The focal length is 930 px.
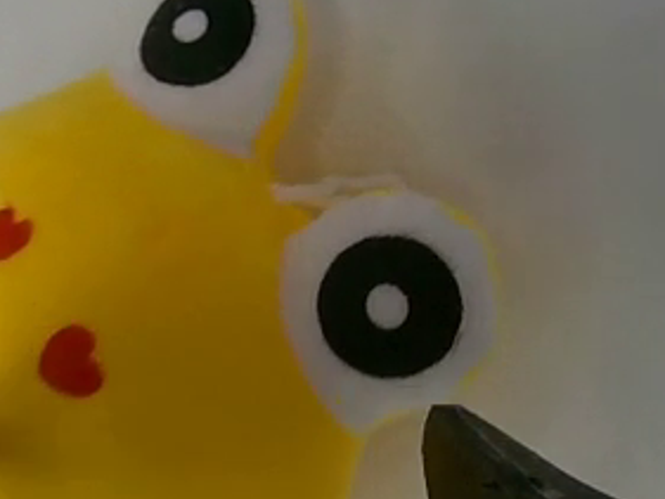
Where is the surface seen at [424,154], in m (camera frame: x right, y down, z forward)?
(0.019, -0.020, 0.202)

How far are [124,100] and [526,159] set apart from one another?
0.267 feet

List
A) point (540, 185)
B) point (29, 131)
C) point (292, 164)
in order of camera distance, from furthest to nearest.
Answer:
point (292, 164) > point (540, 185) > point (29, 131)

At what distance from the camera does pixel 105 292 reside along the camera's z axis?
0.471 ft

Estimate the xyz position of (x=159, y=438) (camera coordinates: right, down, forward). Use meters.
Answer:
(-0.027, 0.030, 0.142)

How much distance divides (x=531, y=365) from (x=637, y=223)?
0.112 feet

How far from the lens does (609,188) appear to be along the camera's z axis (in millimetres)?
185

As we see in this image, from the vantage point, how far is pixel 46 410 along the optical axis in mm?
140

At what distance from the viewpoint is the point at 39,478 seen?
0.140m

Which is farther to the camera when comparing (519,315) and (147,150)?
(519,315)

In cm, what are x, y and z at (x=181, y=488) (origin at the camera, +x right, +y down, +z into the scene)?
(-2.4, 3.8, 14.3)

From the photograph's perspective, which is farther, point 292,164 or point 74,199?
point 292,164

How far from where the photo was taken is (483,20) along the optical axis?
197 millimetres

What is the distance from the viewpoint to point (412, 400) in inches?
6.06

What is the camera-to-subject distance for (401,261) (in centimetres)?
15.2

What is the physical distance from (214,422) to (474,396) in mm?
69

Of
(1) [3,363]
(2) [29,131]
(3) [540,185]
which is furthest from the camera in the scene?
(3) [540,185]

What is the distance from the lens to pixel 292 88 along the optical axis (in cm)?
17.0

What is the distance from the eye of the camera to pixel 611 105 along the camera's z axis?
7.31 inches

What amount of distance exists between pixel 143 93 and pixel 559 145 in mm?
82

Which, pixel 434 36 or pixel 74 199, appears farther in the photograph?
pixel 434 36

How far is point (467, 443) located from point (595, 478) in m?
0.066

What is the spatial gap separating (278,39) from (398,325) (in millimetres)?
56
